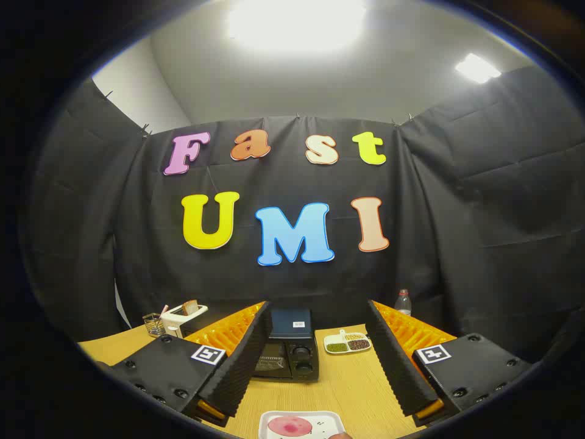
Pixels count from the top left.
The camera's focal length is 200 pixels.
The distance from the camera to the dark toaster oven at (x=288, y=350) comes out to thirty-three centimetres.
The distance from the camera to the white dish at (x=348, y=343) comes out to fifty-one centimetres.
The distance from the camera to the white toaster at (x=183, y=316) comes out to forty-nine centimetres.
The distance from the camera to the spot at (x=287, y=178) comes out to ninety-seven centimetres.
